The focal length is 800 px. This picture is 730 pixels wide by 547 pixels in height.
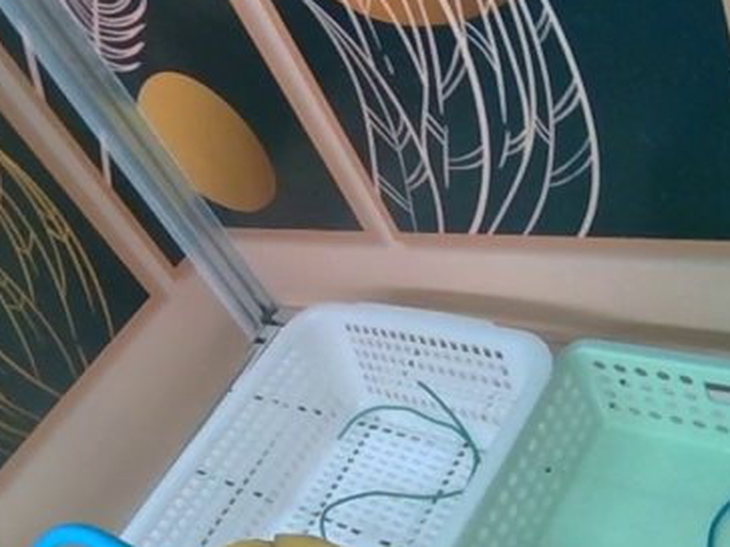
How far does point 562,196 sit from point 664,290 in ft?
0.351

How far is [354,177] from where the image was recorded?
2.363 feet

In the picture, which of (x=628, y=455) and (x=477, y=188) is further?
(x=477, y=188)

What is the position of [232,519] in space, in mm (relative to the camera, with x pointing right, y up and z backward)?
(-116, -215, -681)

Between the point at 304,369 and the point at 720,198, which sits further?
the point at 304,369

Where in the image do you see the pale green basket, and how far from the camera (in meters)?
(662, 421), 0.593 meters

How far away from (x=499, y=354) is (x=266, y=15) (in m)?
0.319

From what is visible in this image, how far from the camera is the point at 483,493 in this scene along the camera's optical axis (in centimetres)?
52.4

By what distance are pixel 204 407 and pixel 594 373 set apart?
481 mm

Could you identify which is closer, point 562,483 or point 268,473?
point 562,483

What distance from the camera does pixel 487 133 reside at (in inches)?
23.75

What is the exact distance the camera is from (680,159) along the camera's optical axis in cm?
53.7

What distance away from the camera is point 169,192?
2.864ft

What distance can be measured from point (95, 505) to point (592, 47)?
66.8 cm

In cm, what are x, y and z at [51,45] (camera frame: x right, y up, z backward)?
(-31.2, 22.9, -76.2)

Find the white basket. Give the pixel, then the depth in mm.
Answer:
(300, 401), 728 mm

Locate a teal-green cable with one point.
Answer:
(423,497)

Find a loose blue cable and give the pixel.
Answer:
(714, 531)

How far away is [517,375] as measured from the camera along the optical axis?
1.966 ft

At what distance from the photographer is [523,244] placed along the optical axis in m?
0.672

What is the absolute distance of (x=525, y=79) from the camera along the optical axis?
549 mm
